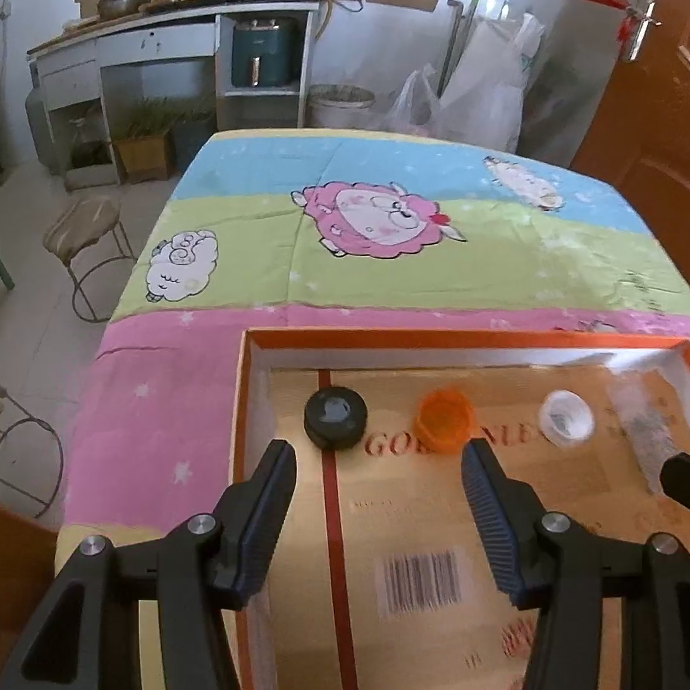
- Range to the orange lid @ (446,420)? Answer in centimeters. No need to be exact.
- Roughly 18 centimeters.
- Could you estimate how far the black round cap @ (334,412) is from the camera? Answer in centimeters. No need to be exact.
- Roughly 17 centimeters.
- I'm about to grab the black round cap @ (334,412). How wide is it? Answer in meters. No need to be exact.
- Roughly 0.03 meters.
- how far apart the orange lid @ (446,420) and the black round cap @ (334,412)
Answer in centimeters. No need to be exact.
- Roughly 5 centimeters.
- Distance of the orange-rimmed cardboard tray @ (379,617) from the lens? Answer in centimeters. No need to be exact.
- Roughly 13 centimeters.
